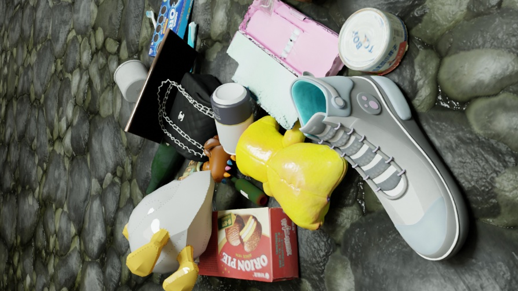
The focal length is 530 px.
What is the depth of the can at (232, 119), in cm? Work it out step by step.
Edges: (220, 85), (234, 155)
Actual size across the view ≈ 12.0 cm
Apparent size = √((234 − 220)² + (155 − 85)²) = 71 px
Distance from the camera = focal length × actual size / apparent size = 530 × 12.0 / 71 = 89.6 cm
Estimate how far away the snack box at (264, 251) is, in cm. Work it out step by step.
Edges: (198, 259), (298, 258)
Actual size across the view ≈ 17.2 cm
Apparent size = √((298 − 198)² + (259 − 258)²) = 100 px
Distance from the camera = focal length × actual size / apparent size = 530 × 17.2 / 100 = 91.2 cm
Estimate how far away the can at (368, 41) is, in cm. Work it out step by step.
Edges: (338, 41), (407, 41)
Actual size across the view ≈ 9.3 cm
Apparent size = 407 − 338 = 69 px
Distance from the camera = focal length × actual size / apparent size = 530 × 9.3 / 69 = 71.4 cm
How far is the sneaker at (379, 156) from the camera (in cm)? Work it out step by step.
Edges: (297, 77), (458, 249)
Actual size across the view ≈ 28.3 cm
Apparent size = √((458 − 297)² + (249 − 77)²) = 236 px
Distance from the camera = focal length × actual size / apparent size = 530 × 28.3 / 236 = 63.6 cm
